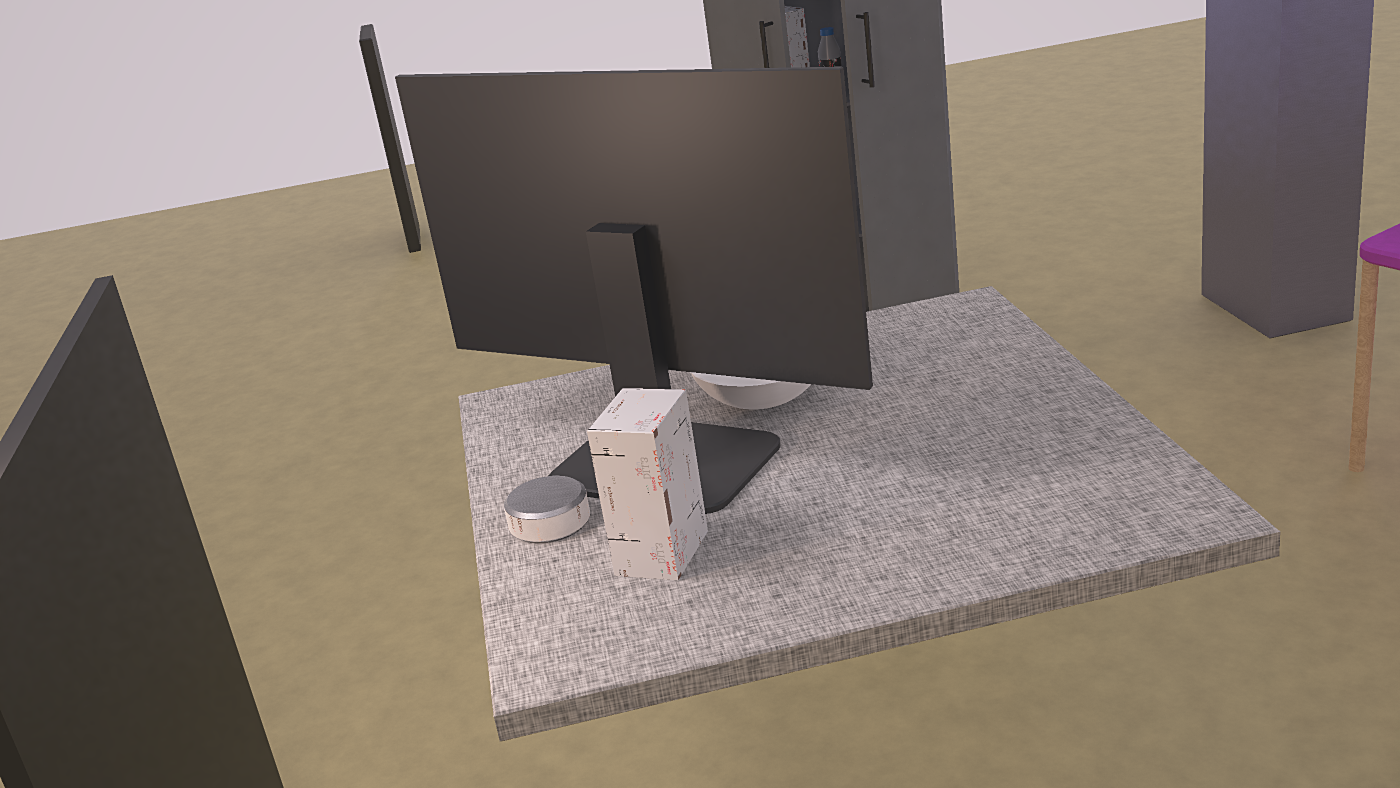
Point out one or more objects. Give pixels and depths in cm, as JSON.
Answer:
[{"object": "box", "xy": [648, 482], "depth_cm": 128.8}, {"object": "can", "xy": [547, 509], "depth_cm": 141.5}]

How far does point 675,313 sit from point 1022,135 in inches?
152.08

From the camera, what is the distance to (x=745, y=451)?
152.3cm

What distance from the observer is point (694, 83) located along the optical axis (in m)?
1.31

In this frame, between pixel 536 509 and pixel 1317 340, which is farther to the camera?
pixel 1317 340

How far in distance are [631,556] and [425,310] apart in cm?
302.5

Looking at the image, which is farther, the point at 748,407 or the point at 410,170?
the point at 410,170

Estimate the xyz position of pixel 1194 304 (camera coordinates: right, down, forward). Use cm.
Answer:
(123.2, -22.3, 351.9)

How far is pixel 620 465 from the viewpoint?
4.230 feet

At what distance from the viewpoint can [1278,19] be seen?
298.4 centimetres

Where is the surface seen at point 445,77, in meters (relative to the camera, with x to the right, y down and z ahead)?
(-0.260, -0.324, 1.445)

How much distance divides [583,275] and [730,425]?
0.854 feet

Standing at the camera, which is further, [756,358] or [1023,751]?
[1023,751]

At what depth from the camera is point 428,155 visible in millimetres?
1502

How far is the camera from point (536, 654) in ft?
4.11

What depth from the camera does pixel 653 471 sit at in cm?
128.0

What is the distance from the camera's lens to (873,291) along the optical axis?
3221mm

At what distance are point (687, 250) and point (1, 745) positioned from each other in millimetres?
736
